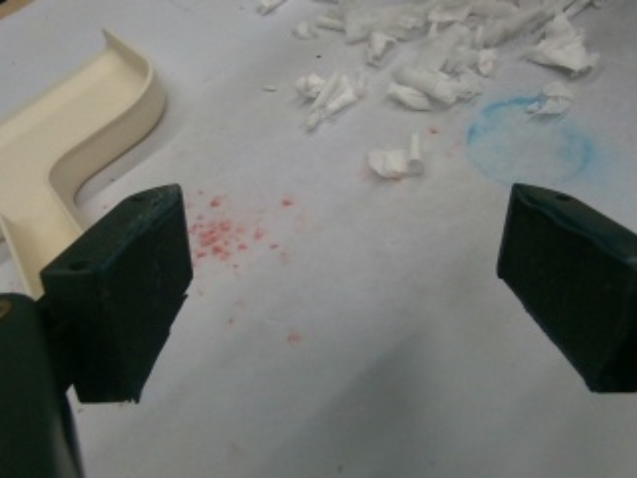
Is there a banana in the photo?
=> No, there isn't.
Find the depth of point <632, 226>. No need to be exact. Say it as you would aloud.
=> One hundred forty millimetres
Distance of point <118, 383> from the lens? No need to be exact. Say it as you would aloud.
=> Seventy-four millimetres
distance camera the dustpan at <10, 170>
No need to be exact. Say it as you would aloud.
=> Two hundred twenty-six millimetres
which is deeper point <213, 339> or point <237, 200>
=> Point <237, 200>
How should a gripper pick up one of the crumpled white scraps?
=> Close the jaws gently around the scrap and lift it straight up, so it doesn't tear or scatter the others.
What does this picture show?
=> Two dark gripper fingers reach over a pale surface with crumpled white scraps, scattered red specks, a blue ring-shaped stain and a cream-coloured plastic object at the left.
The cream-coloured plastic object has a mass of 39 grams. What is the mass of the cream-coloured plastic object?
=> The cream-coloured plastic object has a mass of 39 grams.
